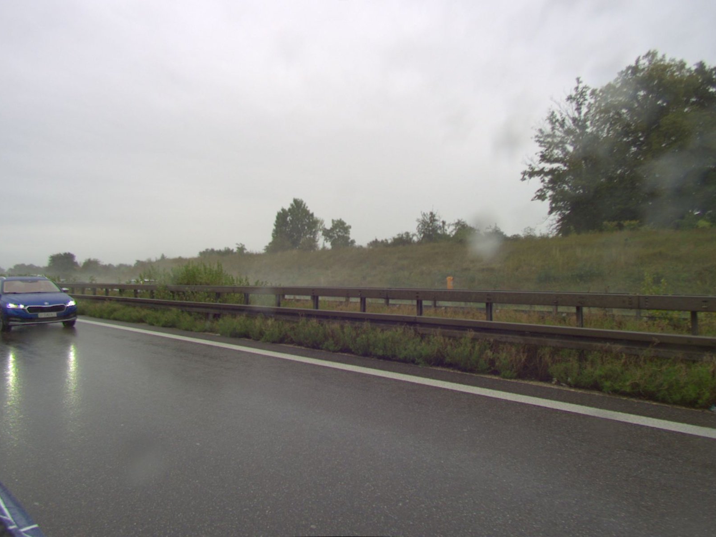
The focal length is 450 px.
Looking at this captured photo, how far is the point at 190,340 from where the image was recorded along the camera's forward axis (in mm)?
10135

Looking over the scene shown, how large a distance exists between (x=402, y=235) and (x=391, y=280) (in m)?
12.1

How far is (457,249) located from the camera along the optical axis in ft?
136

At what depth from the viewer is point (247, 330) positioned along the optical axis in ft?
34.3

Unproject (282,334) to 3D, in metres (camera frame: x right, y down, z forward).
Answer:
(-1.62, 1.36, 9.54)

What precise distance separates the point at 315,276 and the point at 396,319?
39.4 metres

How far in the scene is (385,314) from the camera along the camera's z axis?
32.2ft

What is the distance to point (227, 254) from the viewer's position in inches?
2787

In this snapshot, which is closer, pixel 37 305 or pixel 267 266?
pixel 37 305

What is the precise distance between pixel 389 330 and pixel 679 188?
160 ft

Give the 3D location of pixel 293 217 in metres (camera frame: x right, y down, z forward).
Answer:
(-11.07, -8.58, 76.69)

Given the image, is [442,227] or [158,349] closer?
[158,349]

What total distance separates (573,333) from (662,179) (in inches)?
1743

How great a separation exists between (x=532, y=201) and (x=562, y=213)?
3.22 meters

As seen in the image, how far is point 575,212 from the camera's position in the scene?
44649mm

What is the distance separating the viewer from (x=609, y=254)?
102 ft

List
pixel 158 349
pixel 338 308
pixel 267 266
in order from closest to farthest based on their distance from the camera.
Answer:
pixel 338 308 < pixel 158 349 < pixel 267 266

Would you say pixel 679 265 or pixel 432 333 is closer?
pixel 432 333

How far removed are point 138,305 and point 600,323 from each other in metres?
13.5

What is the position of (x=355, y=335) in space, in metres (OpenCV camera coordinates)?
(-0.04, 1.23, 8.40)

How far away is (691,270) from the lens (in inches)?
1034

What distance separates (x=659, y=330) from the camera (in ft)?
21.7

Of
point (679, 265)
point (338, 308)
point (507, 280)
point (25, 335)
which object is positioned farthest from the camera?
point (507, 280)
